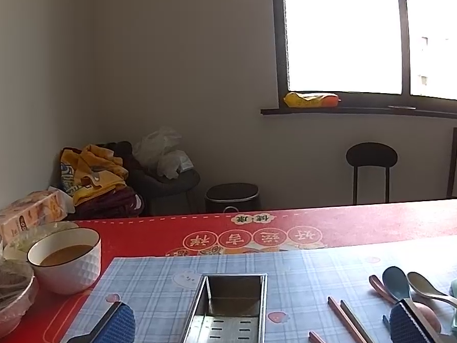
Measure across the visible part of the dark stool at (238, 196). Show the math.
Physical size ≈ 22.5 cm
Edge pixels: (204, 198), (259, 196)
Apparent size = √((259 - 204)² + (198 - 196)²) = 55 px
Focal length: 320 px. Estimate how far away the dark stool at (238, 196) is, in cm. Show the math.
Depth = focal length · physical size / apparent size = 320 · 22.5 / 55 = 130.9 cm
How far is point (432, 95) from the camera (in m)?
1.491
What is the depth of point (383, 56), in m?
1.416
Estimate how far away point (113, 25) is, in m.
1.185
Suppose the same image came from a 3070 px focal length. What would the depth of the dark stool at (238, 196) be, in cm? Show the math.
Depth = focal length · physical size / apparent size = 3070 · 22.5 / 55 = 1255.9 cm
